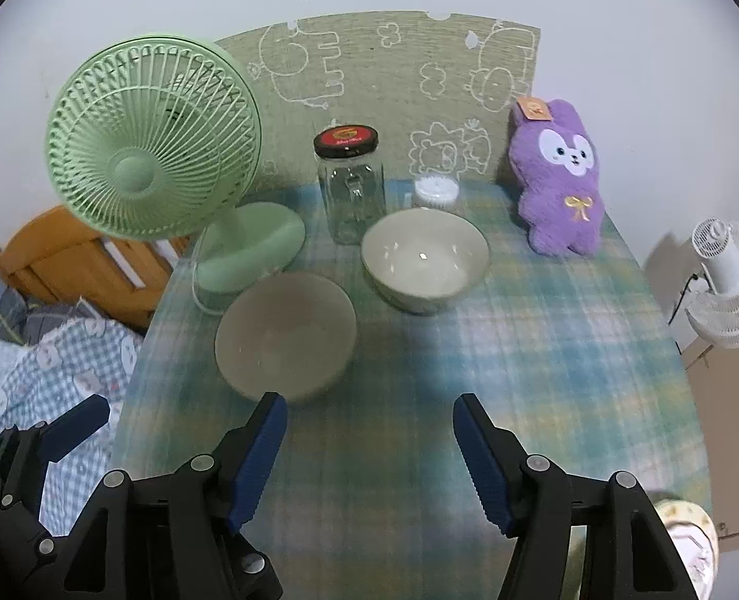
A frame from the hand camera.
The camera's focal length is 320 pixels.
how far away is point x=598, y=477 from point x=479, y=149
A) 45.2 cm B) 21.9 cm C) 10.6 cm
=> A)
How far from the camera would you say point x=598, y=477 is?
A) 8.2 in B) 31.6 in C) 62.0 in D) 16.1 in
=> A)
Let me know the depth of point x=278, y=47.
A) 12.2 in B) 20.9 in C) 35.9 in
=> A)
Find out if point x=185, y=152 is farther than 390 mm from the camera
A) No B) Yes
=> A)
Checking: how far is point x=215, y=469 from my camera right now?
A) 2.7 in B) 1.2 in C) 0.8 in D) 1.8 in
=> A)
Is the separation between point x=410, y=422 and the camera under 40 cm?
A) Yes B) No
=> A)
